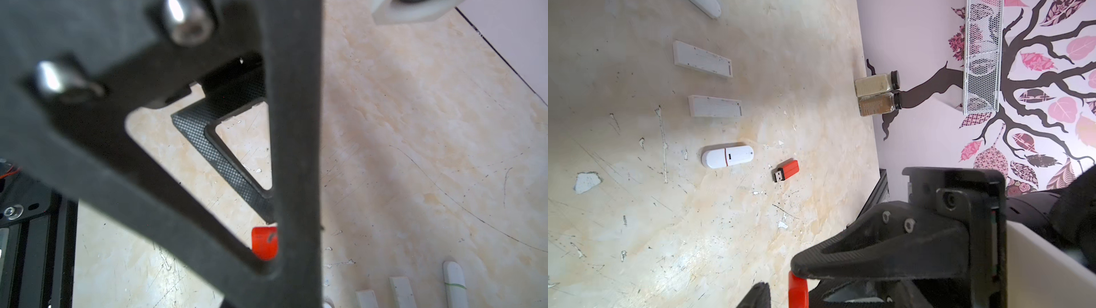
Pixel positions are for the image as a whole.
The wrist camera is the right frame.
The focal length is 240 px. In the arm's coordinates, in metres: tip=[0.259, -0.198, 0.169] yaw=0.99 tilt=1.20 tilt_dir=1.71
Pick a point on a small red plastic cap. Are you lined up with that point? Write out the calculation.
Small red plastic cap: at (798, 306)
Where the gripper would land if lowered straight down: (803, 291)
Error right in the image ~ -0.003 m
Error up in the image ~ -0.005 m
Image right, in the arm's axes = (cos(yaw), sin(yaw)) = (cos(0.99), sin(0.99)) = (0.549, 0.836)
Image up, in the arm's axes = (-sin(yaw), cos(yaw)) = (-0.836, 0.549)
Move = error right * image right + error up * image up = -0.003 * (0.549, 0.836) + (-0.005) * (-0.836, 0.549) = (0.003, -0.005) m
Goal = tip + move = (0.259, -0.198) + (0.003, -0.005) = (0.262, -0.203) m
Distance to move = sqrt(0.003**2 + (-0.005)**2) = 0.006 m
Lined up (within 0.02 m)? 0.006 < 0.02, so yes
